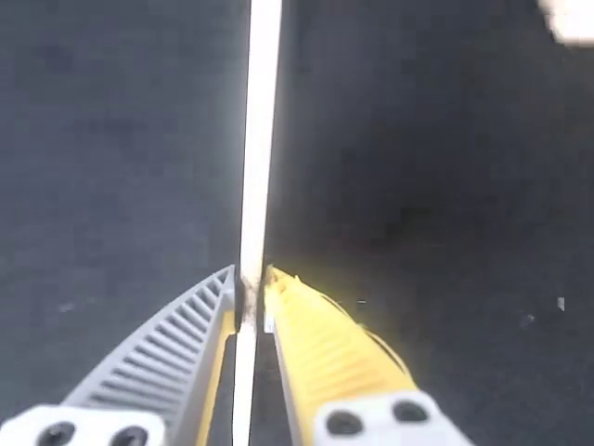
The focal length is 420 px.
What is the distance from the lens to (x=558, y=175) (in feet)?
0.465

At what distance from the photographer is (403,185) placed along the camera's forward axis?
14.3 centimetres

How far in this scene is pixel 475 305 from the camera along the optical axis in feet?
0.504

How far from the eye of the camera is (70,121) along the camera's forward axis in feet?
0.450

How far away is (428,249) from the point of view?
0.486 feet

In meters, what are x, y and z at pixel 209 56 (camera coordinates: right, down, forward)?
(-0.027, -0.052, 0.131)

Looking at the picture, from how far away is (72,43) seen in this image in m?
0.130

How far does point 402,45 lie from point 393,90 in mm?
13

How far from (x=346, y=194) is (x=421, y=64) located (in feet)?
0.154

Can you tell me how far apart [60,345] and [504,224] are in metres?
0.170

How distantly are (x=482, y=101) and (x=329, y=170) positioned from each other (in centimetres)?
5.3

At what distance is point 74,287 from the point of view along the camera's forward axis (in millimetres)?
154

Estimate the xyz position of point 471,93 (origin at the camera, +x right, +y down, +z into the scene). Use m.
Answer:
(0.055, -0.041, 0.134)

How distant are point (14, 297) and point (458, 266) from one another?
0.163 meters

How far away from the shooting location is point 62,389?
168 millimetres

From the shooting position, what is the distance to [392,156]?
0.460ft

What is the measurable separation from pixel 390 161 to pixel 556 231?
0.065 meters

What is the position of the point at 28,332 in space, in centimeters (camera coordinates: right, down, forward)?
(-10.3, 4.2, 16.0)
